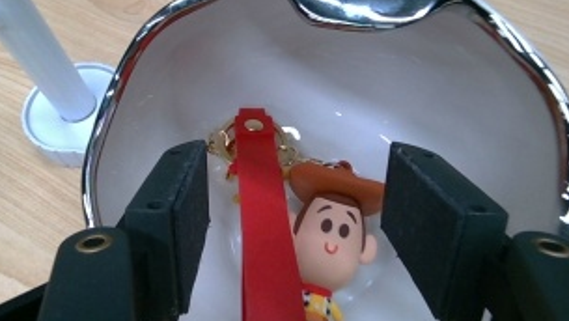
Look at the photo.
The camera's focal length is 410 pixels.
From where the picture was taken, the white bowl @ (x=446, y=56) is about 13.3 centimetres away.
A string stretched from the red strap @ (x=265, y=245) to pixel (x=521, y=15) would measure 23.0 centimetres.
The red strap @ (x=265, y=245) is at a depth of 13.0 centimetres.
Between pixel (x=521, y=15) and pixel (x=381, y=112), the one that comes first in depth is pixel (x=381, y=112).
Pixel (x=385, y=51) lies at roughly 15.2 centimetres from the camera.
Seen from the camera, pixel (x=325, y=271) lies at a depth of 13.8 centimetres.
